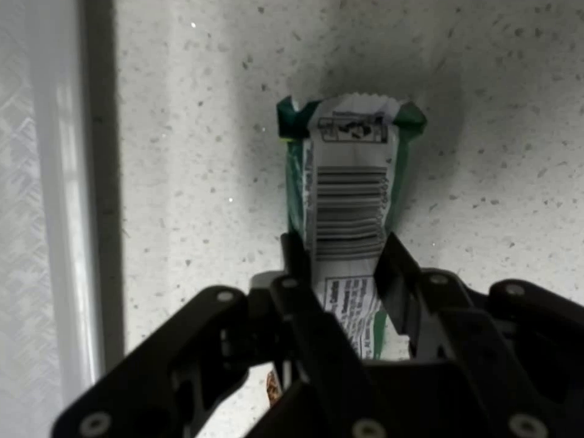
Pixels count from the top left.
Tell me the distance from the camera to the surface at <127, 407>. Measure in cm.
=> 8.1 cm
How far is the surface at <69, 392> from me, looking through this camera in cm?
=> 18.6 cm
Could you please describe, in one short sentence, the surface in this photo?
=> It is a pale, off-white surface with small dark speckles.
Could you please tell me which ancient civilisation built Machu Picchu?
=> The Inca
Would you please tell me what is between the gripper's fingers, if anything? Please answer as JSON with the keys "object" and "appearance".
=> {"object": "a wrapped packet, possibly a snack bar", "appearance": "green and white wrapper with a barcode and small printed text"}
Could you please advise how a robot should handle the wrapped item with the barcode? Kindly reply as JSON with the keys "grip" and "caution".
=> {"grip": "close gently on both long sides of the wrapper", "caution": "avoid squeezing hard, as the contents could be crushed or the wrapper torn"}
